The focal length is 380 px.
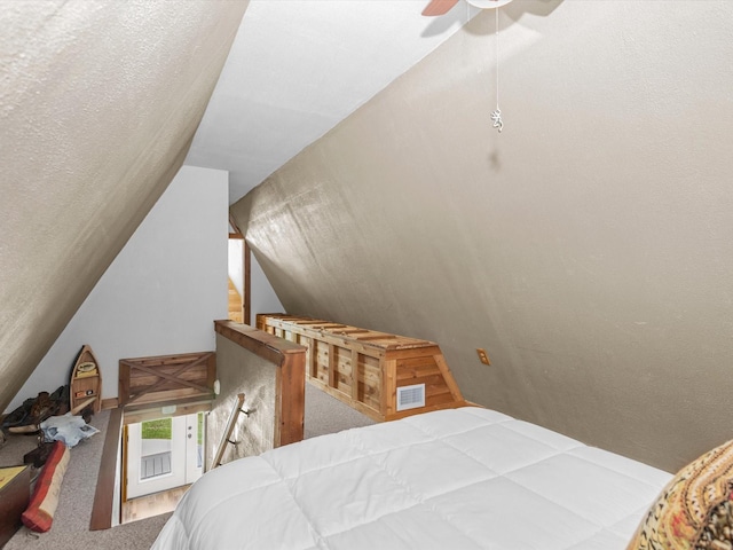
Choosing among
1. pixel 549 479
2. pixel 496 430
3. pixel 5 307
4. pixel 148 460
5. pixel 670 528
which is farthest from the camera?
pixel 148 460

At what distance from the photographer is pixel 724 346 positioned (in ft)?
6.16

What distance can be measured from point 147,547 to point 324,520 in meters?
1.54

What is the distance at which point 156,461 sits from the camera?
638 cm

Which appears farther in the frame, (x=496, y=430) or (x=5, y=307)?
(x=496, y=430)

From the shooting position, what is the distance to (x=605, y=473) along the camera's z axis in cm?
147

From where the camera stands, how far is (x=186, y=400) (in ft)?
14.2

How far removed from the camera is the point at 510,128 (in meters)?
2.03

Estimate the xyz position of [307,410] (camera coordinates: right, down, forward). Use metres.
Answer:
(-0.65, 1.49, 4.22)

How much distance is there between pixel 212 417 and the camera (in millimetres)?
4496

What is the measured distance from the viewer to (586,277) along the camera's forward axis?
87.4 inches

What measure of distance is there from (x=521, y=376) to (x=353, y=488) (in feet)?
7.21

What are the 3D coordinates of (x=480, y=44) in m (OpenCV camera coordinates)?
(0.56, -1.13, 1.88)

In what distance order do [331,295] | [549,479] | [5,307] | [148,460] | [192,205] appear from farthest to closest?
[148,460], [331,295], [192,205], [549,479], [5,307]

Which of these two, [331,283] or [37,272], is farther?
[331,283]

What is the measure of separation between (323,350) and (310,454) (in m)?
3.33

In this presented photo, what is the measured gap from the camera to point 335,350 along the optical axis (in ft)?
15.4

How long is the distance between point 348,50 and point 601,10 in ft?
3.90

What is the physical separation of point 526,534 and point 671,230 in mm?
1465

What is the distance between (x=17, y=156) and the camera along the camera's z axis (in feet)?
2.15

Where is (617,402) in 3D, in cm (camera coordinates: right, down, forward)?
(166, 84, 254)

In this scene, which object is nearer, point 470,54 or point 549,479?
point 549,479

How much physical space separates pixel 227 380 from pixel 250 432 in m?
0.85
